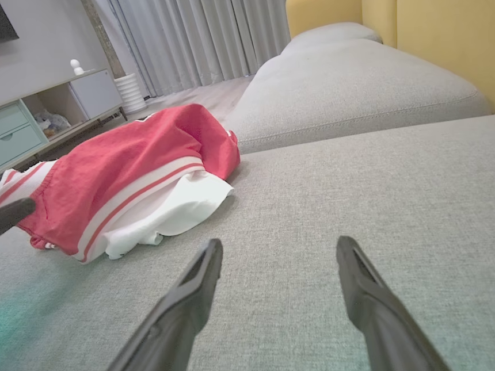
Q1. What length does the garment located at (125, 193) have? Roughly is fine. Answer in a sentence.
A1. The estimated length of the garment located at (125, 193) is 0.20 metres.

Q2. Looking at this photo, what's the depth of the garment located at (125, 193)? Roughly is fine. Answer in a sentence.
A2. The camera is separated from the garment located at (125, 193) by 0.24 metres.

